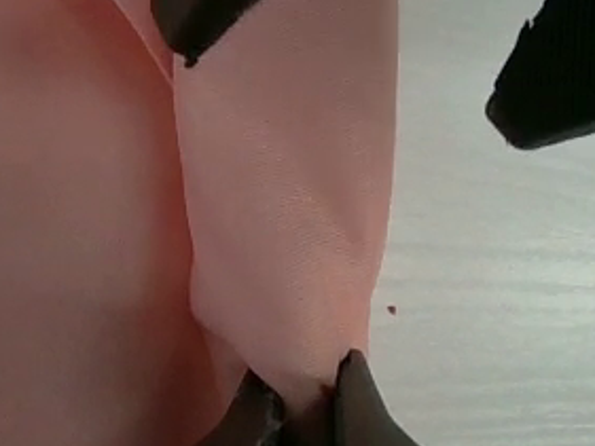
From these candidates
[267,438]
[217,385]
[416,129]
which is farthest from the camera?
[416,129]

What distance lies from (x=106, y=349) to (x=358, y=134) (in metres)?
0.059

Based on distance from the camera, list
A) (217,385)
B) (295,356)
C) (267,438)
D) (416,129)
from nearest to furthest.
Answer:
(267,438)
(295,356)
(217,385)
(416,129)

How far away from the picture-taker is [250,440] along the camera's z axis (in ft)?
0.339

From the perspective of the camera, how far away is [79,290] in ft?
0.483

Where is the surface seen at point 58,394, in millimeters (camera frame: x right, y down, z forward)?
(-41, 30, 143)

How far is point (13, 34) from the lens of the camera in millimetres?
150

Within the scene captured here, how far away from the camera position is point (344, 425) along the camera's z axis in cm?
10.8

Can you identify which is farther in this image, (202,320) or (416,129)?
(416,129)

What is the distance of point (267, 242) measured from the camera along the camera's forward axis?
134mm

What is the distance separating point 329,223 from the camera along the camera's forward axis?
0.141 meters

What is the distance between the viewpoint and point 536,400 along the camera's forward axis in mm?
187

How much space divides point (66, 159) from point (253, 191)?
0.038m

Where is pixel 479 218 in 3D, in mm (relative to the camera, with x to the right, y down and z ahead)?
(41, -1, 189)

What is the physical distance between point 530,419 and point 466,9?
0.097 metres

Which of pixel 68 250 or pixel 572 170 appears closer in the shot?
pixel 68 250

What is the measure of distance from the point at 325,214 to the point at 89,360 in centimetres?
4.9

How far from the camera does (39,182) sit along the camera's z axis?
0.147 metres

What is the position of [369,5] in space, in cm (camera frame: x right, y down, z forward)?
(1.3, -3.9, 15.0)

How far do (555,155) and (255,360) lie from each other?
106 millimetres

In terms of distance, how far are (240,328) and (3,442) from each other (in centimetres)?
4.5

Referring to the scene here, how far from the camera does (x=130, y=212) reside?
0.505 feet

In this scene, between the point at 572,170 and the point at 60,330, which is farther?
the point at 572,170
